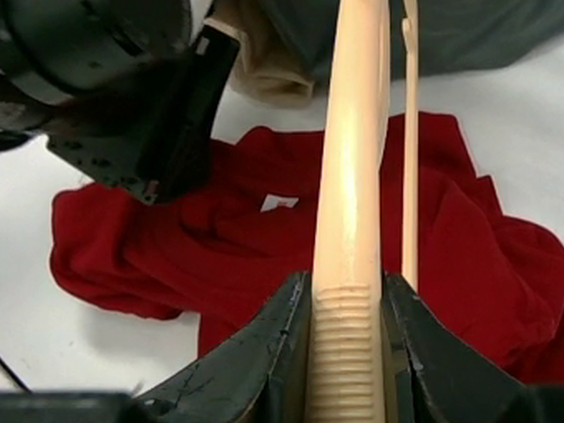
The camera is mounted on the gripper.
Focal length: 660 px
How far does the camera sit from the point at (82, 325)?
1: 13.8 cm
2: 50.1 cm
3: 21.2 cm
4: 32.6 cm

2: 50.1 cm

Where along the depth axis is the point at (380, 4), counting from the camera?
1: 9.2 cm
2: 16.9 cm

2: 16.9 cm

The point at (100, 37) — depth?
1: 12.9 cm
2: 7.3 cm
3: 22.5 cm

3: 22.5 cm

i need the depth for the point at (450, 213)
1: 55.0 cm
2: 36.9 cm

2: 36.9 cm

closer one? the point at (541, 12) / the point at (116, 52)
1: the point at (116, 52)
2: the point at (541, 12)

1: the point at (116, 52)

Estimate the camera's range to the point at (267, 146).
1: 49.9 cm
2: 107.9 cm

1: 49.9 cm

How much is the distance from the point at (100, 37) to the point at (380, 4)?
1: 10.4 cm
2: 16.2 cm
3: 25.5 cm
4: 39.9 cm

1: 10.4 cm

